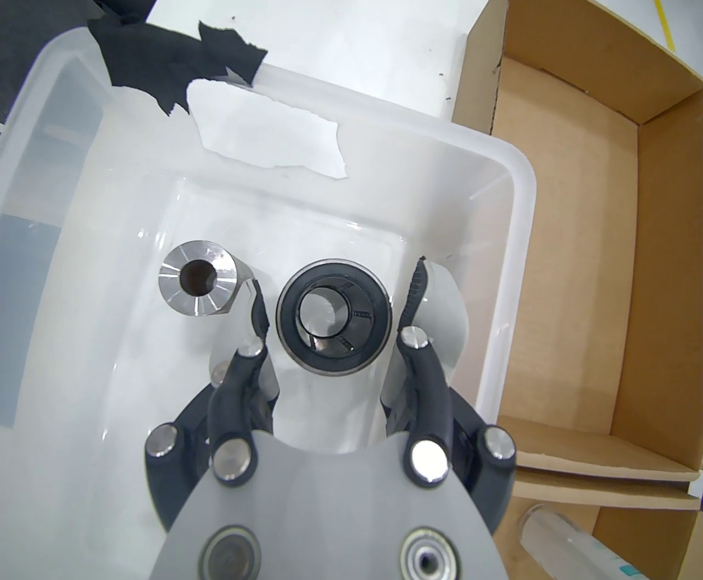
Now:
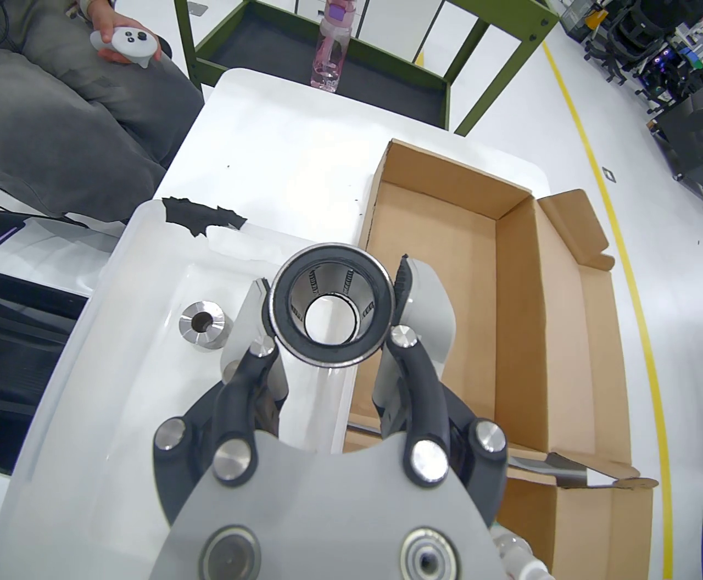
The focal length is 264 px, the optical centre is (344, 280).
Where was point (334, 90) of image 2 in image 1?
out of view
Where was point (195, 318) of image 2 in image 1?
[185, 270]
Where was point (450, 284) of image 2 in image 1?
[578, 219]
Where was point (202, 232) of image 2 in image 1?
[179, 101]
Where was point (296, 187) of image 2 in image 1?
[343, 51]
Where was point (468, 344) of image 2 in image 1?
[595, 310]
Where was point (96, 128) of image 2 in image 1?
out of view
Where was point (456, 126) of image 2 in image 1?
hidden
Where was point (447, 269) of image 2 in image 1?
[575, 195]
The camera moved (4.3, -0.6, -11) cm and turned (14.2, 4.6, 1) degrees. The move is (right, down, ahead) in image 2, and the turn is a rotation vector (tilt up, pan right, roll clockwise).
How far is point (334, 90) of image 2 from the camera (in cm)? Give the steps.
Match in image 1: out of view, so can't triangulate
Estimated depth ≈ 70.8 cm
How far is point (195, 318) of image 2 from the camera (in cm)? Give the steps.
Match in image 1: (185, 270)
Lens distortion: small
With the camera's turn undone = (185, 270) rotated by (-14.2, -4.6, -1) degrees = (151, 341)
Parallax in x = 151 - 195 = -44 px
Pixels from centre = 151 - 344 = -193 px
Depth = (focal length · move right - pixels from centre · move ahead) / parallax = (264 · 4.3 - (-193) · (-11)) / (-44) = (1135.2 - 2123) / (-44) = -987.8 / (-44) = 22.4 cm
